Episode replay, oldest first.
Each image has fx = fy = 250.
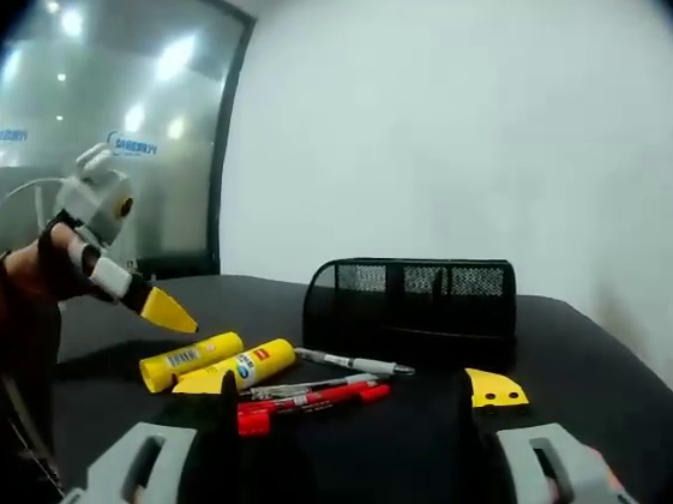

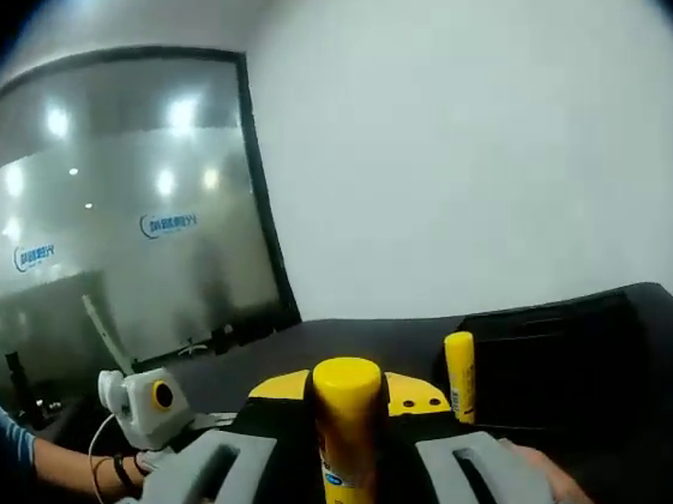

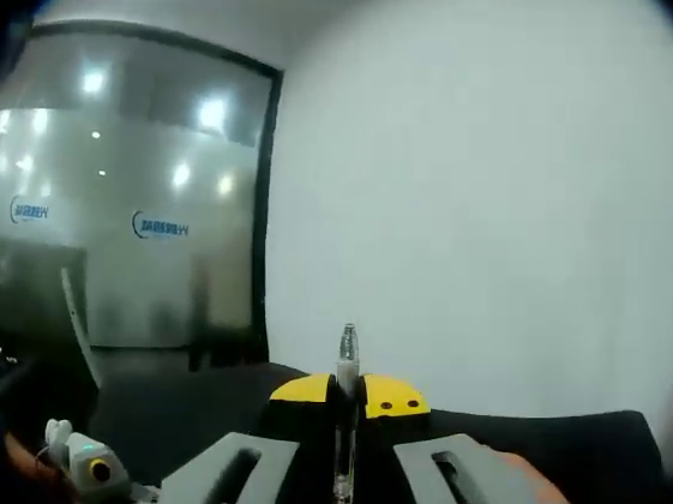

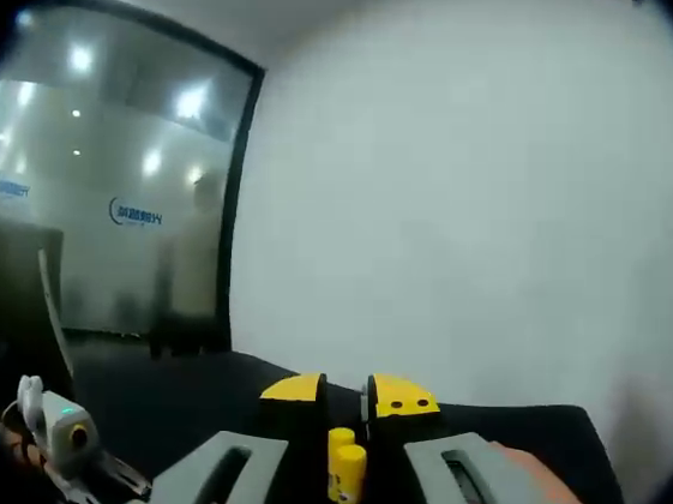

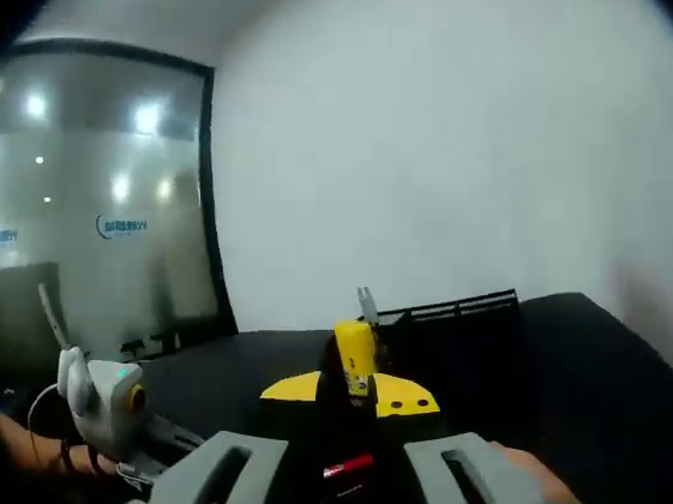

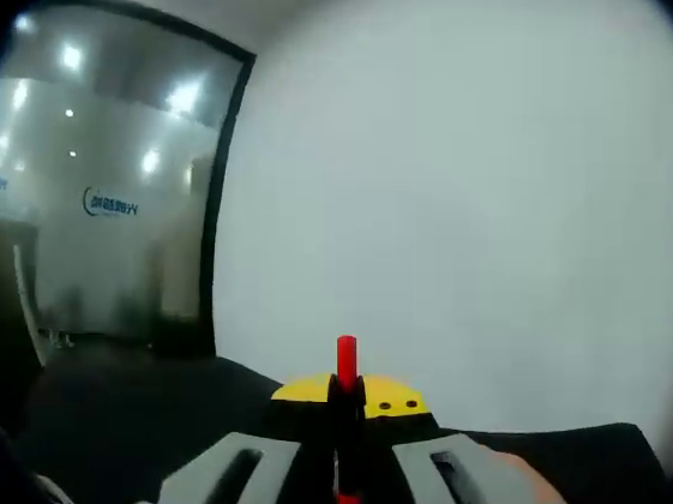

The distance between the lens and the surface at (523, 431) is 245 mm.
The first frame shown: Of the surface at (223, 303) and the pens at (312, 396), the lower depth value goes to the pens at (312, 396).
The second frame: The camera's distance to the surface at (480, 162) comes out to 464 mm.
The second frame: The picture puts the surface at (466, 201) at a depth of 509 mm.
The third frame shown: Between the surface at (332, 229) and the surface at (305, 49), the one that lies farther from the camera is the surface at (305, 49).
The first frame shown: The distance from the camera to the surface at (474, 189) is 515 mm.
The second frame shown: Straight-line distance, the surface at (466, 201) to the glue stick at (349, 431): 541 mm.
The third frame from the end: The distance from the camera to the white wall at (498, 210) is 456 mm.
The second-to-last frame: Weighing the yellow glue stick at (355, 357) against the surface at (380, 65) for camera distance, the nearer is the yellow glue stick at (355, 357).
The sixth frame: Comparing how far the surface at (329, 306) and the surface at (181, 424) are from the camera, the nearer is the surface at (181, 424).
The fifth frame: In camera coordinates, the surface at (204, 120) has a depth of 1120 mm.
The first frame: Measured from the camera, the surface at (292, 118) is 815 mm away.
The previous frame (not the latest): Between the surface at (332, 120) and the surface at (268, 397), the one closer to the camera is the surface at (268, 397).
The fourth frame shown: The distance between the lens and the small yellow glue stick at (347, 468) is 176 mm.
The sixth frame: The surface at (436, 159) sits 412 mm from the camera.
